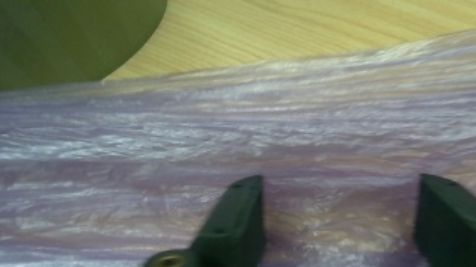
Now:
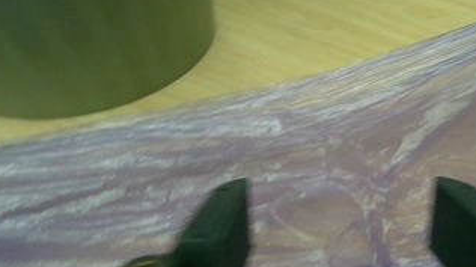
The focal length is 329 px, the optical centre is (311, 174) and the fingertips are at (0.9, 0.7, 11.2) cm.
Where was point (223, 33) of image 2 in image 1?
[177, 5]
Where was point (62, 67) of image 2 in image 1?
out of view
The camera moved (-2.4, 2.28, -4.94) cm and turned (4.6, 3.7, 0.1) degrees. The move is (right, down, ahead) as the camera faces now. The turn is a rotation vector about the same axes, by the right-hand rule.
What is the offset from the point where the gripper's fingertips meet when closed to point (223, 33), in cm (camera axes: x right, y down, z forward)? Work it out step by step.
Match in image 1: (177, 5)
Lens distortion: small
With the camera's turn undone = (177, 5) rotated by (-4.6, -3.7, -0.1) degrees = (157, 33)
Disparity in x = 157 − 223 = -66 px
Pixels from centre = 157 − 311 = -154 px
Depth = (focal length × move right − pixels from centre × move ahead) / disparity = (329 × (-2.4) − (-154) × (-4.94)) / (-66) = (-789.6 − 760.76) / (-66) = -1550.36 / (-66) = 23.5 cm
Right of the camera = (x − centre x) × depth / focal length = (223 − 311) × 23.5 / 329 = -6.3 cm
Down from the camera = (y − centre y) × depth / focal length = (33 − 174) × 23.5 / 329 = -10.1 cm
Offset = (right, down, depth) − fingertips = (-6.3, -10.1, 23.5) − (0.9, 0.7, 11.2) = (-7.2, -10.8, 12.3) cm
Between the fingers? no
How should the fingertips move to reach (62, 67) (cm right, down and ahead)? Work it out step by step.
Match in image 1: out of view, so can't triangulate
Estimated depth ≈ 14.9 cm
Right of the camera = (x − centre x) × depth / focal length = (62 − 311) × 14.9 / 329 = -11.3 cm
Down from the camera = (y − centre y) × depth / focal length = (67 − 174) × 14.9 / 329 = -4.8 cm
Offset = (right, down, depth) − fingertips = (-11.3, -4.8, 14.9) − (0.9, 0.7, 11.2) = (-12.2, -5.5, 3.7) cm
Between the fingers? no
